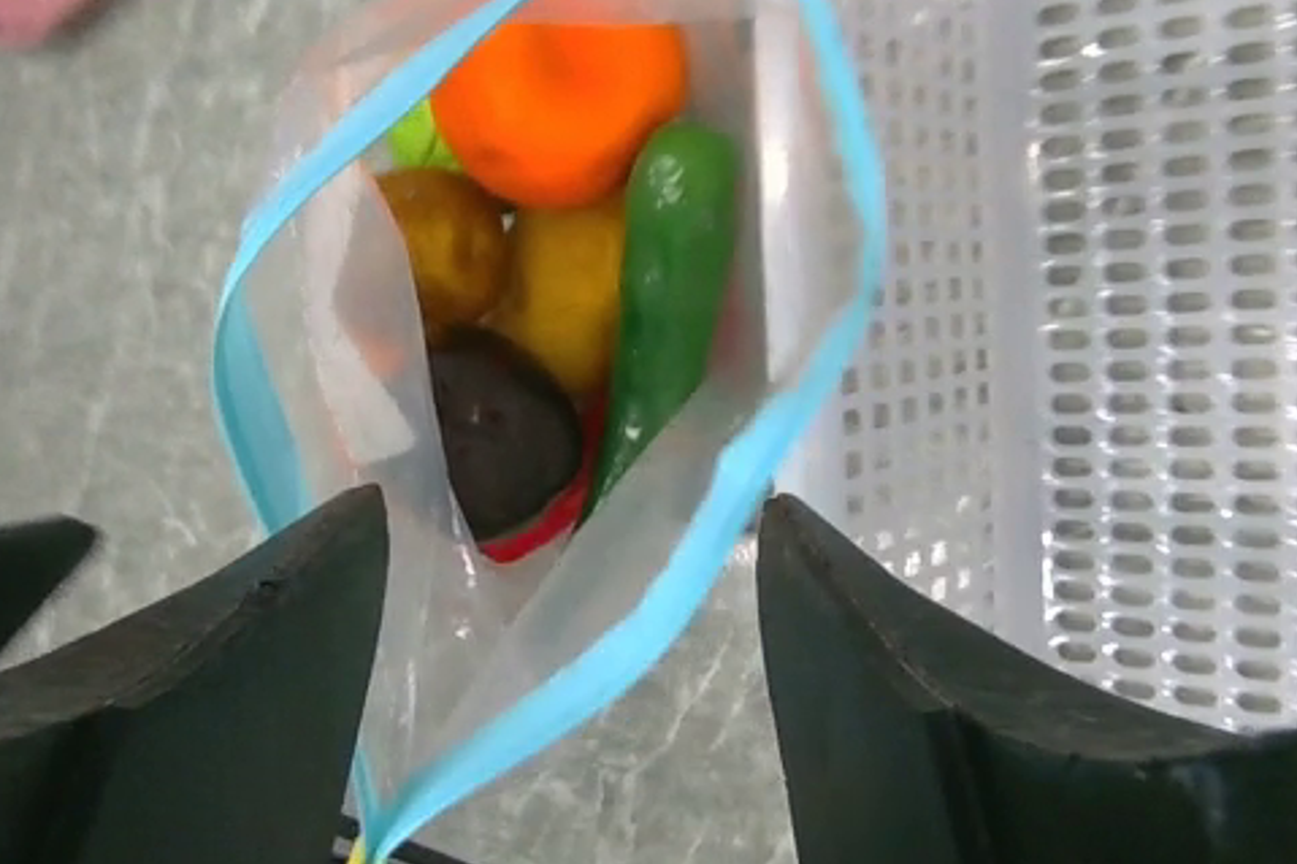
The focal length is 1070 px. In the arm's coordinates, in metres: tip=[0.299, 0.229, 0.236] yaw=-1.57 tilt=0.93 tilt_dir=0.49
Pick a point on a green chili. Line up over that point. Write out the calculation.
Green chili: pixel (664, 272)
Going straight down, the gripper lands at: (756, 459)
Error right in the picture ≈ -0.068 m
Error up in the picture ≈ 0.037 m
Picture right, in the arm's axes = (cos(yaw), sin(yaw)) = (cos(-1.57), sin(-1.57)) = (0.001, -1.000)
Picture up, in the arm's axes = (-sin(yaw), cos(yaw)) = (1.000, 0.001)
Move = error right × picture right + error up × picture up = -0.068 × (0.001, -1.000) + 0.037 × (1.000, 0.001) = (0.037, 0.068) m
Goal = tip + move = (0.299, 0.229) + (0.037, 0.068) = (0.336, 0.297) m
Distance to move = √(0.037² + 0.068²) = 0.077 m
Lined up to begin with (within 0.02 m)? 0.077 ≥ 0.02, so no
